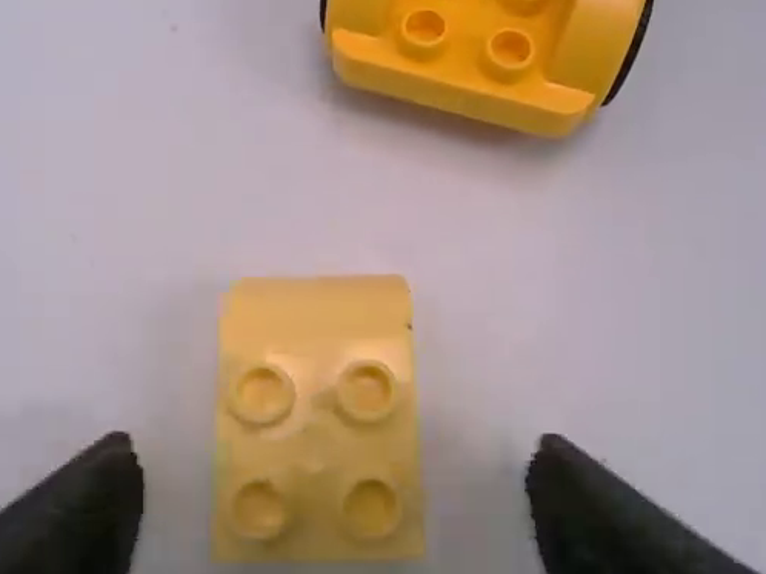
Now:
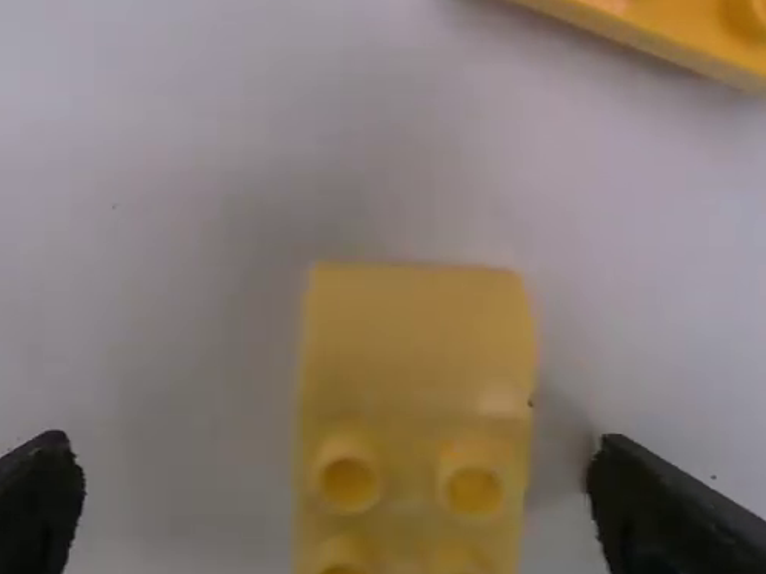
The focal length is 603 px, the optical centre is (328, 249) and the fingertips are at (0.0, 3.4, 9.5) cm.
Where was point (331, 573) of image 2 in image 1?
[249, 491]
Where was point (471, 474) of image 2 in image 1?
[367, 376]
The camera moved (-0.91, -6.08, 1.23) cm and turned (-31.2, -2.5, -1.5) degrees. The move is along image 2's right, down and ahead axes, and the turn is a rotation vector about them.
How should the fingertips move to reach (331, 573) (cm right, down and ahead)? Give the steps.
In image 1: (249, 491)
Lens distortion: small
With the camera's turn undone = (249, 491) rotated by (31.2, 2.5, 1.5) degrees = (278, 148)
Disparity in y = 148 - 573 = -425 px
Pixels from centre = 148 - 249 = -101 px
Depth = (focal length · move down - pixels from centre · move ahead) / disparity = (603 · (-6.08) - (-101) · 1.23) / (-425) = (-3666.24 - (-124.23)) / (-425) = -3542.01 / (-425) = 8.3 cm
Right of the camera = (x - centre x) · depth / focal length = (331 - 328) · 8.3 / 603 = 0.0 cm
Down from the camera = (y - centre y) · depth / focal length = (573 - 249) · 8.3 / 603 = 4.5 cm
From the fingertips = (right, down, depth) - fingertips = (0.0, 4.5, 8.3) - (0.0, 3.4, 9.5) = (0.0, 1.1, -1.2) cm
Between the fingers? yes
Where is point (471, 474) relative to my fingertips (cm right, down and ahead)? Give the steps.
In image 1: (367, 376)
Lens distortion: small
With the camera's turn undone = (367, 376) rotated by (31.2, 2.5, 1.5) degrees = (397, 39)
Disparity in y = 39 - 474 = -435 px
Pixels from centre = 39 - 249 = -210 px
Depth = (focal length · move down - pixels from centre · move ahead) / disparity = (603 · (-6.08) - (-210) · 1.23) / (-435) = (-3666.24 - (-258.3)) / (-435) = -3407.94 / (-435) = 7.8 cm
Right of the camera = (x - centre x) · depth / focal length = (471 - 328) · 7.8 / 603 = 1.8 cm
Down from the camera = (y - centre y) · depth / focal length = (474 - 249) · 7.8 / 603 = 2.9 cm
From the fingertips = (right, down, depth) - fingertips = (1.8, 2.9, 7.8) - (0.0, 3.4, 9.5) = (1.8, -0.5, -1.7) cm
Between the fingers? maybe
